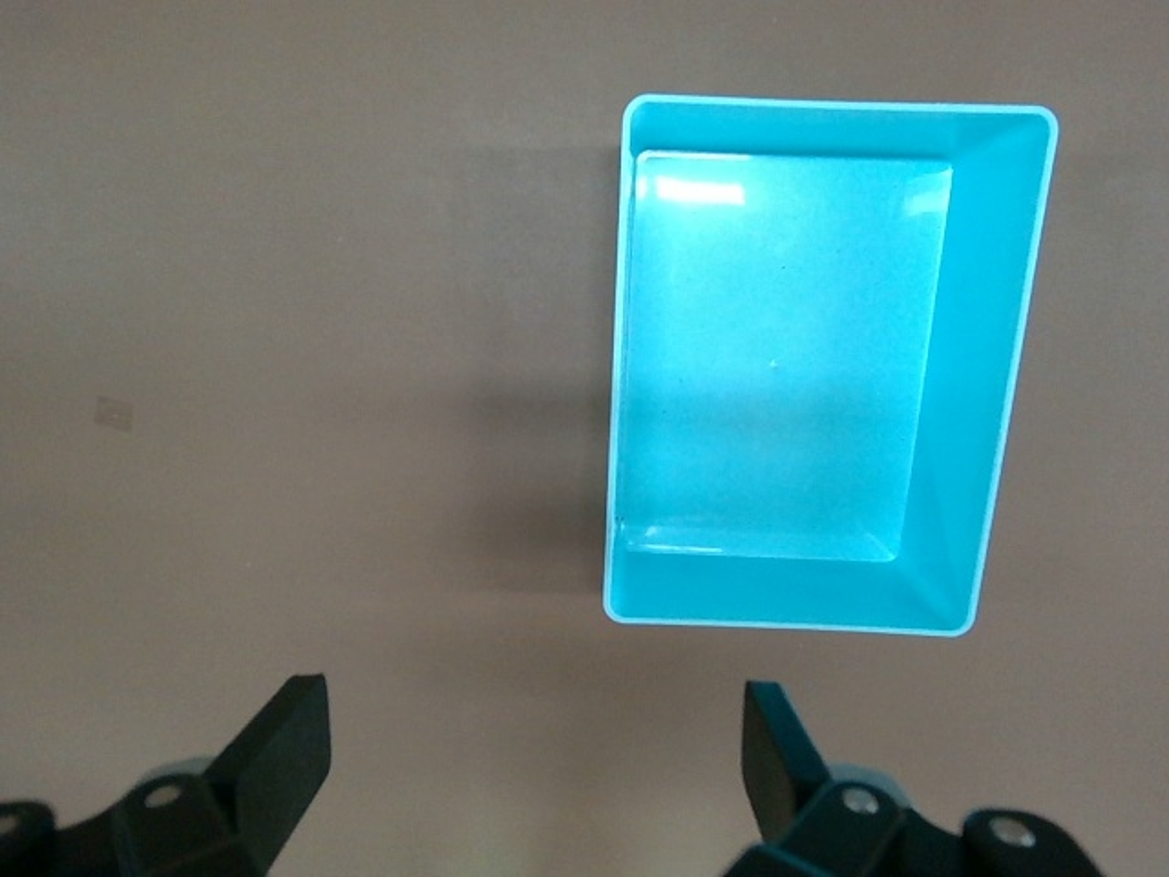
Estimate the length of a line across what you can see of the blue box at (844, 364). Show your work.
Physical size ≈ 25.6 cm
Edges: (615, 355), (1016, 372)
Size in the image = √((1016 - 615)² + (372 - 355)²) = 401 px
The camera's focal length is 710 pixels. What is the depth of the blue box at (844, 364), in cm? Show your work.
Distance from the camera = focal length × physical size / size in the image = 710 × 25.6 / 401 = 45.3 cm
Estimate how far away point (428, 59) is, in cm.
48.4
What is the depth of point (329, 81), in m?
0.489
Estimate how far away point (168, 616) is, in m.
0.581
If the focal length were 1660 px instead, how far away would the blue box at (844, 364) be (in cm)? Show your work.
Distance from the camera = focal length × physical size / size in the image = 1660 × 25.6 / 401 = 106.0 cm
